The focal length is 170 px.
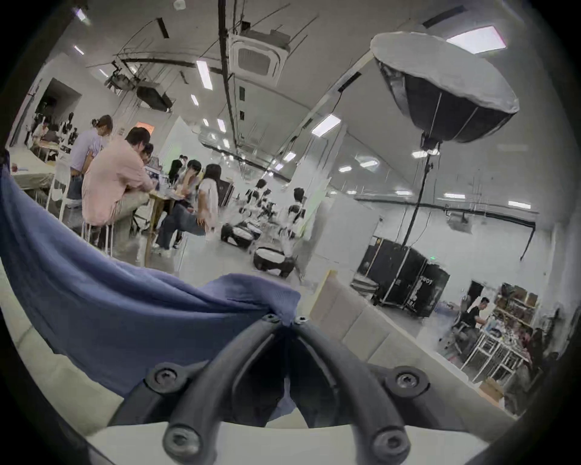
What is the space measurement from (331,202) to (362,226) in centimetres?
71.8

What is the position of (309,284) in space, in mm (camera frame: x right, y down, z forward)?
(341, 940, 3018)

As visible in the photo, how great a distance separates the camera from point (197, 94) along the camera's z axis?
16.246 ft

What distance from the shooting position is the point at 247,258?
306.0cm

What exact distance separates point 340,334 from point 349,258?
2550 mm

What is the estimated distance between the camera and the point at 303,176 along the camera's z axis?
5629 millimetres

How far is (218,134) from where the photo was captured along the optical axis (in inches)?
261.65

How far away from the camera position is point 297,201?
9.387ft

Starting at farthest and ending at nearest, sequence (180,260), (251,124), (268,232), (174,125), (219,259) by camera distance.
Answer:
(251,124) > (174,125) > (268,232) > (219,259) > (180,260)

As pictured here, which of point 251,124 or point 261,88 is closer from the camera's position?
point 261,88

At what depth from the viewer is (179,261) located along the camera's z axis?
185.3cm

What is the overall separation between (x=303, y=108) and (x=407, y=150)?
4053 millimetres

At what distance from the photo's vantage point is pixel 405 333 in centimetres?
42.1

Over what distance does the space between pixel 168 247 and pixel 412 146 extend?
6.94 metres

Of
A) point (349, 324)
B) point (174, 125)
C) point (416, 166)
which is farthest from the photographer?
point (416, 166)

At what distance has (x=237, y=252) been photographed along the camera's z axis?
10.404 ft

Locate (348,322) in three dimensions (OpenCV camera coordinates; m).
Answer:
(0.243, 0.379, 0.640)

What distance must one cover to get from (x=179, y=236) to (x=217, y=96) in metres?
6.34

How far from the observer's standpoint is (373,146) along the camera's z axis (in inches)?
227.38

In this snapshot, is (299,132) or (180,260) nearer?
(180,260)

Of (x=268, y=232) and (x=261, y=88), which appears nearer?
(x=268, y=232)

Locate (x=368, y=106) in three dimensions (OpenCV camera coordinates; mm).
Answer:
(2256, -3662, 3786)

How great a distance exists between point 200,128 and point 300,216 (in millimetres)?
7398
